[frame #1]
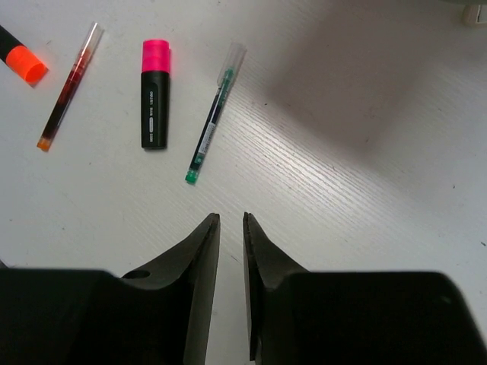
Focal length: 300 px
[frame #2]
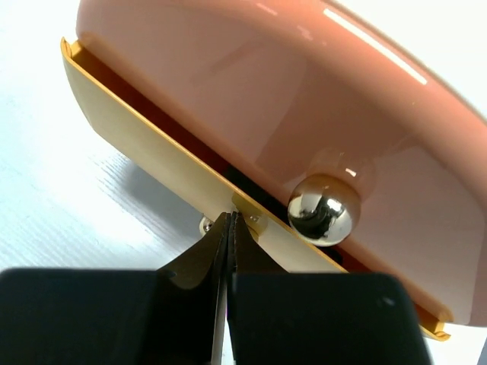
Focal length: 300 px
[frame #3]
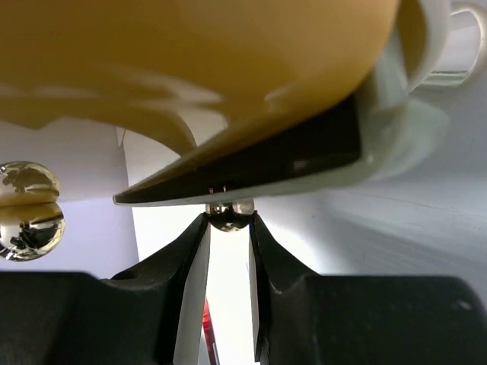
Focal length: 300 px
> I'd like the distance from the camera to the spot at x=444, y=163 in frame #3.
Approx. 11.0 cm
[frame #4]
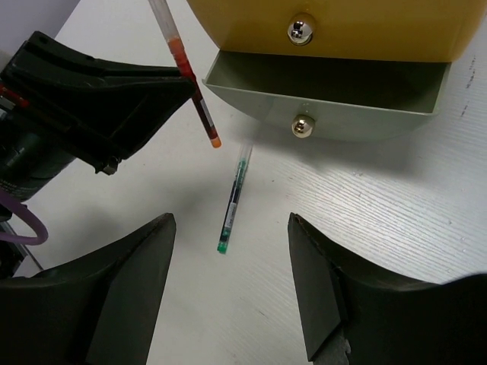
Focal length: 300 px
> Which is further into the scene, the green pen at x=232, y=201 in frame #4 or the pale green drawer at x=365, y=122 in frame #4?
The green pen
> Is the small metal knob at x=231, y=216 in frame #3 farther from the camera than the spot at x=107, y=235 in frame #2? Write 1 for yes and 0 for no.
0
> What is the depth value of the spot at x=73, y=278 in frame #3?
Approx. 3.6 cm
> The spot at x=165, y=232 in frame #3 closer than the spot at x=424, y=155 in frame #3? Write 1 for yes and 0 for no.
0
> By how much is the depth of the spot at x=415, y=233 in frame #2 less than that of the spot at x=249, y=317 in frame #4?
21.2 cm
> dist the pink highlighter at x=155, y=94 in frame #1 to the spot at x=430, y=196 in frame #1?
Approx. 26.4 cm
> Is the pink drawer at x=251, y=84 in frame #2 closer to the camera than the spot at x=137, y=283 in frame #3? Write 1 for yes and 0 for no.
0
